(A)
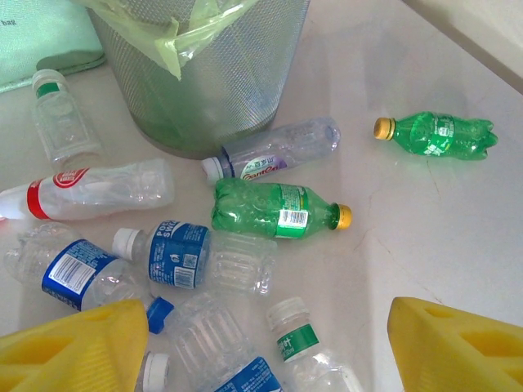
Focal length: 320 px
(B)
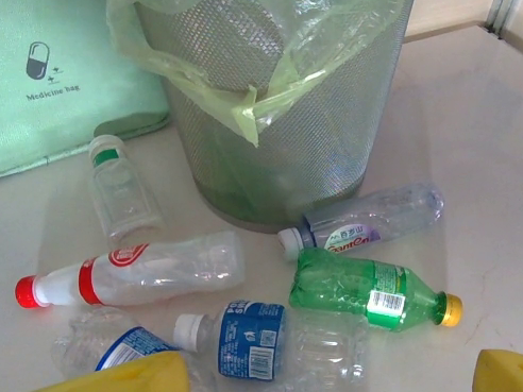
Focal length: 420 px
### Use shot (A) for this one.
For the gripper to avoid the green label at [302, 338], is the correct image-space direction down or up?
Up.

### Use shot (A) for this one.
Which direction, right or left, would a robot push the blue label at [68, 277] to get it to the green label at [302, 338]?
Right.

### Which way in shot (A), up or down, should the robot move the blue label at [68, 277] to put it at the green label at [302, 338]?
Down.

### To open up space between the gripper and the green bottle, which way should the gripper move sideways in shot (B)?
Left.

